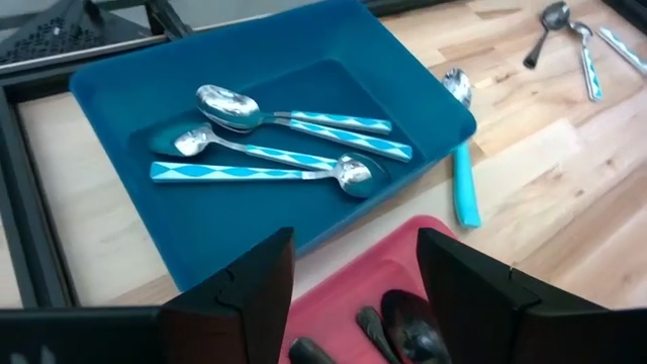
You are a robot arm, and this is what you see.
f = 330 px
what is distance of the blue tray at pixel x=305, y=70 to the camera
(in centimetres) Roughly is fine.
35 centimetres
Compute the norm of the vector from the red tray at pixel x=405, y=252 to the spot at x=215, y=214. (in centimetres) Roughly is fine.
16 centimetres
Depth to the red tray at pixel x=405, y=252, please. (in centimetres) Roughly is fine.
28 centimetres
